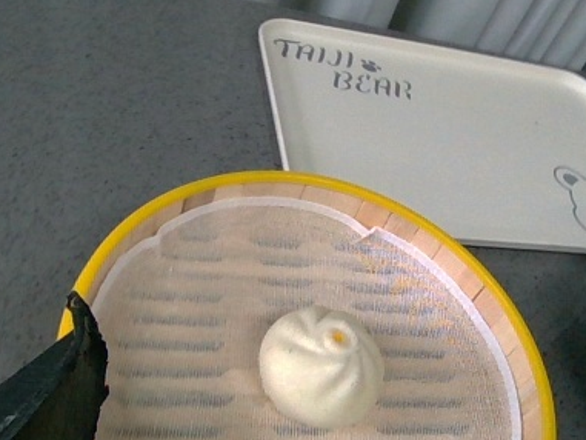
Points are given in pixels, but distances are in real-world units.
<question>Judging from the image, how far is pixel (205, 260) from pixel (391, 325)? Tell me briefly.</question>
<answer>Roughly 10.4 cm.</answer>
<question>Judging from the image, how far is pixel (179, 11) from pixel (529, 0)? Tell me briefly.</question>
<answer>Roughly 36.1 cm.</answer>
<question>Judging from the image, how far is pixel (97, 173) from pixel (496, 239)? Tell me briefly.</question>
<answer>Roughly 28.1 cm.</answer>
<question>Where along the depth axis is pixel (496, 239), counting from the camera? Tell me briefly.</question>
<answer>Depth: 44.7 cm.</answer>
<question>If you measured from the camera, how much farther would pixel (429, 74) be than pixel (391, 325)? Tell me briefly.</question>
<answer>29.6 cm behind.</answer>
